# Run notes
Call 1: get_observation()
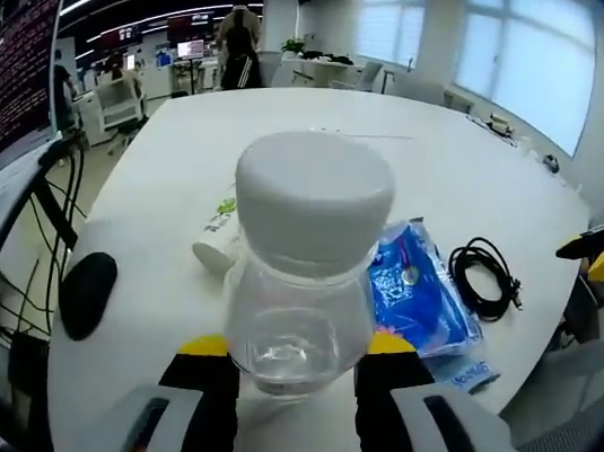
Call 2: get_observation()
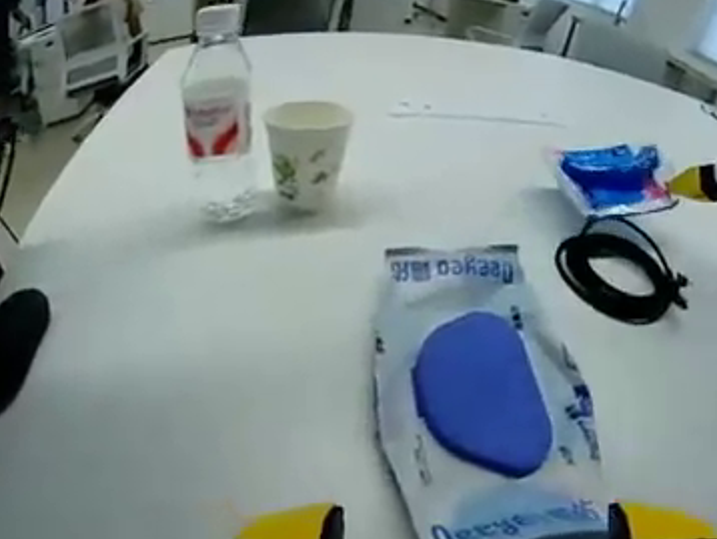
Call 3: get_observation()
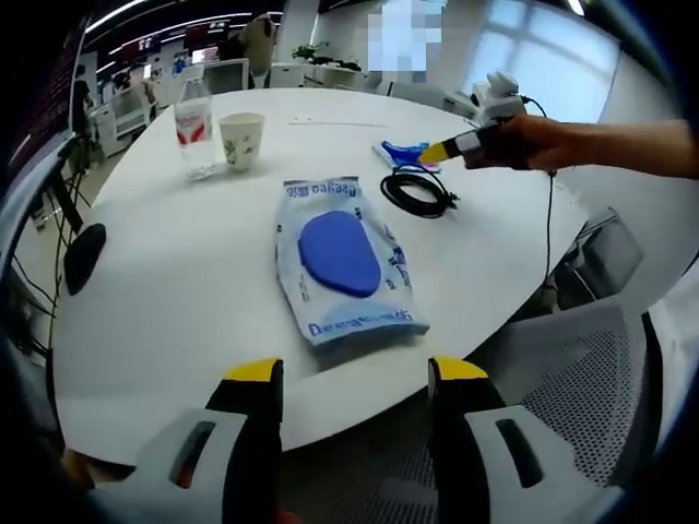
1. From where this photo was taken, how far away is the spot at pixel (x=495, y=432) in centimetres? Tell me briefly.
It's about 4.6 centimetres away.
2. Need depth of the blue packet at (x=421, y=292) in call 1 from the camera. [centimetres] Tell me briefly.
Maybe 18.6 centimetres.
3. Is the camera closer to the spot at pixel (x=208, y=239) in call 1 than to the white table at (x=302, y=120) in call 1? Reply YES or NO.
YES
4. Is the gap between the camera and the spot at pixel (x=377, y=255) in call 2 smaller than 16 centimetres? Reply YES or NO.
NO
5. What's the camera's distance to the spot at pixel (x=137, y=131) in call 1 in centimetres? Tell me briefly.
About 204.2 centimetres.
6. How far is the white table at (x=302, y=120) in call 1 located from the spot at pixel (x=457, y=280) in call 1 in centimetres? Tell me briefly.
Best guess: 51.6 centimetres.
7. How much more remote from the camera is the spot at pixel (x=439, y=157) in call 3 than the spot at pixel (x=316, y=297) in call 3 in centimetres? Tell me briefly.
I'd say 9.2 centimetres.
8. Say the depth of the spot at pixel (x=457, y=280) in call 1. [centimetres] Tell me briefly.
Roughly 22.2 centimetres.
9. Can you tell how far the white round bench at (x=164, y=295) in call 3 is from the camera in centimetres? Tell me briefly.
About 15.8 centimetres.
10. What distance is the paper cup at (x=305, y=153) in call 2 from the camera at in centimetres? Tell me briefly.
Around 31.6 centimetres.
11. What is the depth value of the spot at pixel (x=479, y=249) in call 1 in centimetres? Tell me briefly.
It's roughly 25.7 centimetres from the lens.
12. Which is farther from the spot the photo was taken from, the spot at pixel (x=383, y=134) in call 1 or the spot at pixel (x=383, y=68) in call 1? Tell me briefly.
The spot at pixel (x=383, y=68) in call 1 lies farther out.
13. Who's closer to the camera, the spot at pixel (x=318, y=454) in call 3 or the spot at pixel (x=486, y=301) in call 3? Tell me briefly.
The spot at pixel (x=318, y=454) in call 3 is nearer the lens.
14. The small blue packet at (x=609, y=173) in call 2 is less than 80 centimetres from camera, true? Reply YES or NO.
YES
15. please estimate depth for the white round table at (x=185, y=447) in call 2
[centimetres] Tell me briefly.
It's 20.4 centimetres away.
